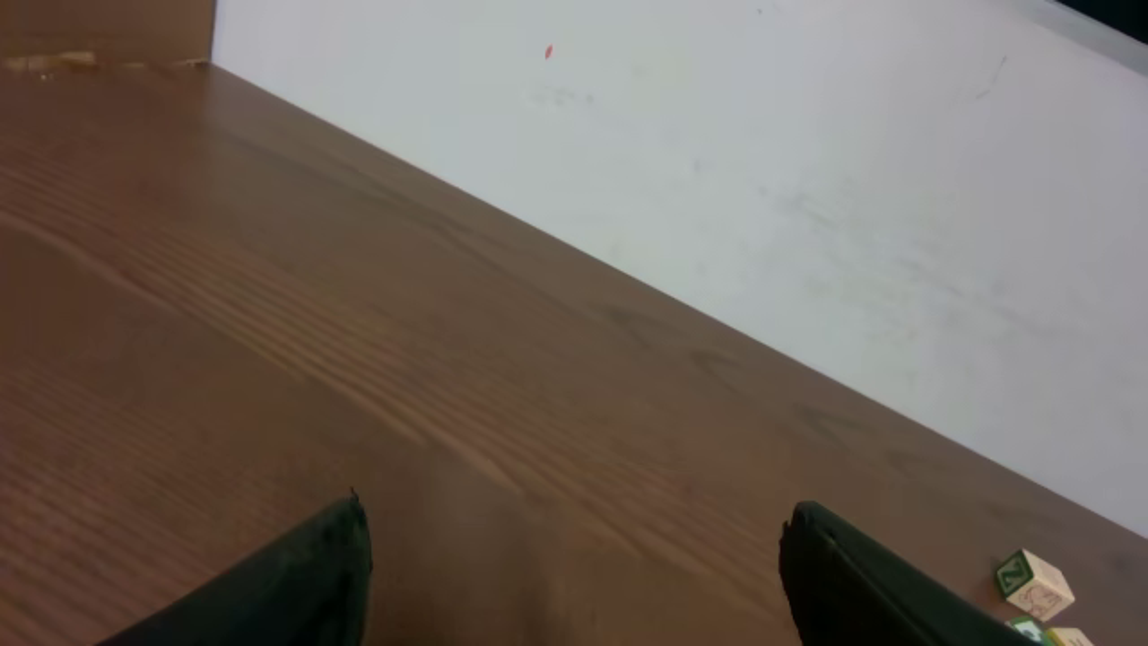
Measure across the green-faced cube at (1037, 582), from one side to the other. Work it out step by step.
Real size ~ 3.8 cm
Edge pixels: (1014, 606), (1052, 568)
Size in the image = sqrt((1052 - 1014)**2 + (606 - 568)**2) = 54 px
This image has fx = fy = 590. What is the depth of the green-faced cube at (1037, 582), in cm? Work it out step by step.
Distance = focal length * real size / size in the image = 590 * 3.8 / 54 = 41.5 cm
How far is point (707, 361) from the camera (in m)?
0.53
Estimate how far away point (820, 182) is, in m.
0.54
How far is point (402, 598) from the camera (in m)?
0.24
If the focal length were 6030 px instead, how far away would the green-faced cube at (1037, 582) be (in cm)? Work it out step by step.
Distance = focal length * real size / size in the image = 6030 * 3.8 / 54 = 424.3 cm
